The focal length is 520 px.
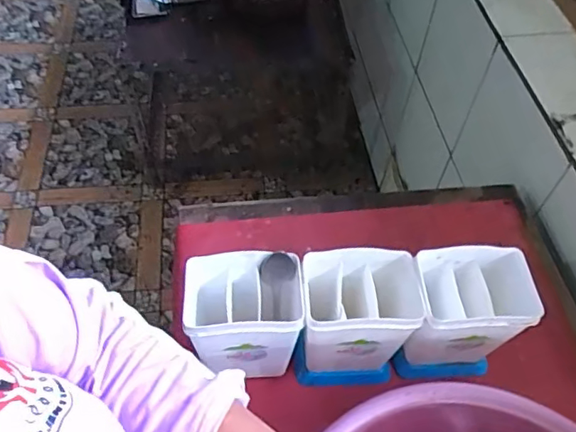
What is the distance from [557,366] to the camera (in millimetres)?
725

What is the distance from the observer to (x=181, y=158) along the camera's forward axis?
188.2 centimetres

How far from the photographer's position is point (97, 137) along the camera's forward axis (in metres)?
1.86

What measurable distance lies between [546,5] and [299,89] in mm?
1027

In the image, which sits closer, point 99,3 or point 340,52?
point 340,52

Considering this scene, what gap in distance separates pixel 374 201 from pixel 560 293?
31.3 cm

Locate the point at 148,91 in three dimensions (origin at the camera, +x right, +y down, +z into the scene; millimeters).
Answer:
(-550, -491, 2051)

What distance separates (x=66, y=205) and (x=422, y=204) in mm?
1254

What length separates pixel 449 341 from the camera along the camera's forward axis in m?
0.59

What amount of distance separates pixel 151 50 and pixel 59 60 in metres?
0.85

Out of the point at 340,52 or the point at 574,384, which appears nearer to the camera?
the point at 574,384

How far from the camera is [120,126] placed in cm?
188.6

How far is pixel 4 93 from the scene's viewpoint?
2017 mm

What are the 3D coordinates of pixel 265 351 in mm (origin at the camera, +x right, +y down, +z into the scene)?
(-25, 149, 573)

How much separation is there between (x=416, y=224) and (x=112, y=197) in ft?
3.83

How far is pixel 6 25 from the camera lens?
2.30m

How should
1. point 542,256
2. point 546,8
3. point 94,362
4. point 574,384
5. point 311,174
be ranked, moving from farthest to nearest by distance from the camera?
point 311,174
point 546,8
point 542,256
point 574,384
point 94,362

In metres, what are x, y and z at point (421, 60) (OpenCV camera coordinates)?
(0.344, -0.401, 1.344)

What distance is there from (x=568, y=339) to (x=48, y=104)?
1913 millimetres

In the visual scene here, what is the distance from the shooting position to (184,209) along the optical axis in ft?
2.65

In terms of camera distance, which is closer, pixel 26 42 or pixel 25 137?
pixel 25 137

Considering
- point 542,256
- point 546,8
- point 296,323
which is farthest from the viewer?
point 546,8

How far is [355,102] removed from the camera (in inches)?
75.60
